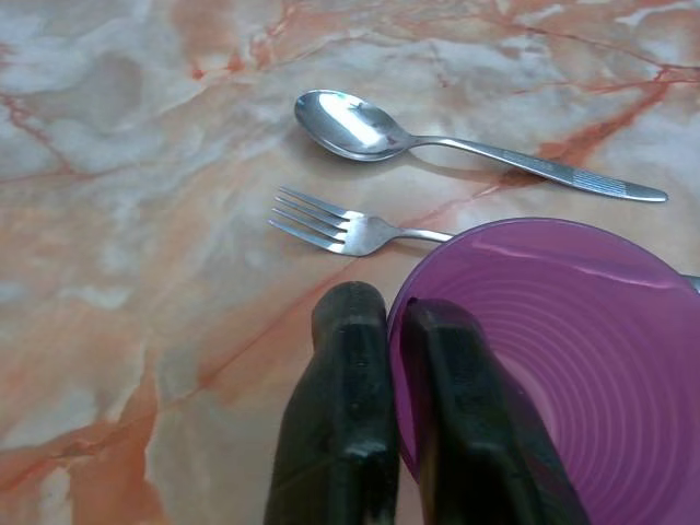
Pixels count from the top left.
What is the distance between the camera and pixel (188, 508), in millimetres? 157 millimetres
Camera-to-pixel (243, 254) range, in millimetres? 207 millimetres
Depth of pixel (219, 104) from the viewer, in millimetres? 258 millimetres
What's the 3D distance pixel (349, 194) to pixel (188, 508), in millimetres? 151 millimetres
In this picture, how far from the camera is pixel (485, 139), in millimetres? 241 millimetres
